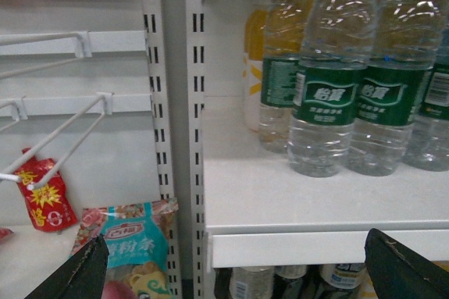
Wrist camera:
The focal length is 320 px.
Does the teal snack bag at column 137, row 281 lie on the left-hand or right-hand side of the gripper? left
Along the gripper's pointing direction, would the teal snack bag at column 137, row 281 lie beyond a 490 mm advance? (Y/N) N.
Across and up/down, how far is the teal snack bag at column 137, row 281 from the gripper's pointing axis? Left by 113 mm; down by 303 mm.
